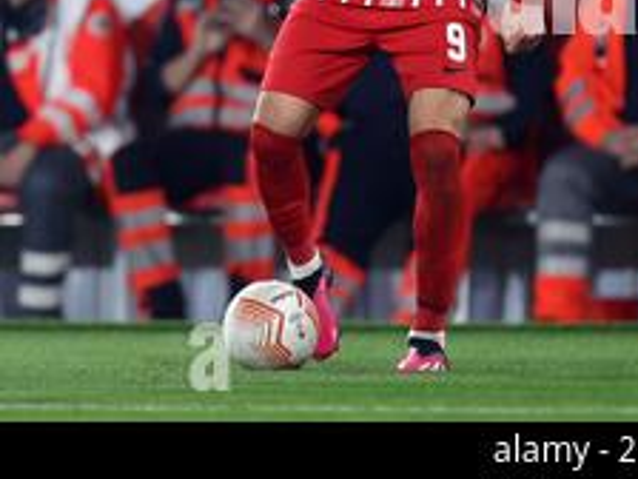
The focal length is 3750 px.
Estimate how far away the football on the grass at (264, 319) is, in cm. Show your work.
Edges: (221, 325), (317, 326)
Real size ~ 26.4 cm
Size in pixels = sqrt((317 - 221)**2 + (326 - 325)**2) = 96 px
Depth = focal length * real size / size in pixels = 3750 * 26.4 / 96 = 1031.2 cm
